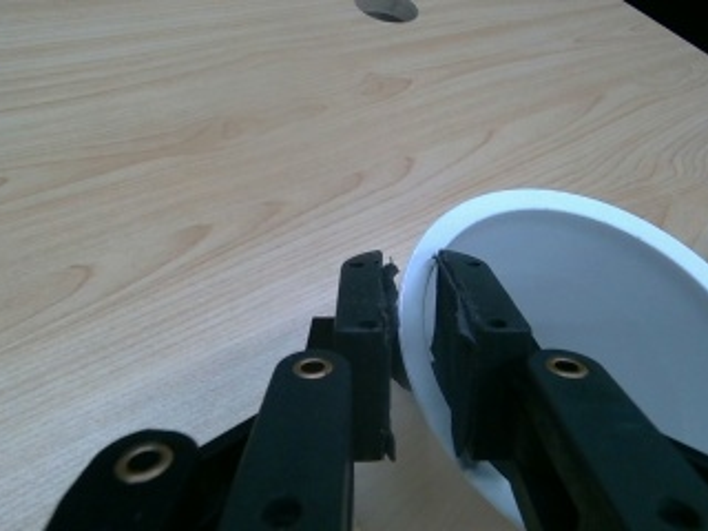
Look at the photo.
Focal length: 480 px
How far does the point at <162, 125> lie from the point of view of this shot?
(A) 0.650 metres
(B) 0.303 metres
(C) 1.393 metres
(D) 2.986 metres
(B) 0.303 metres
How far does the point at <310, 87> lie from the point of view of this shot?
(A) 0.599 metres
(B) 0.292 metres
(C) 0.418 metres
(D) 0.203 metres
(C) 0.418 metres
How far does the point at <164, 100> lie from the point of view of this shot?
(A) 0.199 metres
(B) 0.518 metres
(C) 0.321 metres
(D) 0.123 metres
(C) 0.321 metres
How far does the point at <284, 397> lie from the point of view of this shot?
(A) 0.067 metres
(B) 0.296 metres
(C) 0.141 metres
(A) 0.067 metres
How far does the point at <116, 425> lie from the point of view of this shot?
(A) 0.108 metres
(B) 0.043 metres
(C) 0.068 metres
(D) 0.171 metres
(D) 0.171 metres
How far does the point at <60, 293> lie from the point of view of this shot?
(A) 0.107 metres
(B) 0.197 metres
(B) 0.197 metres
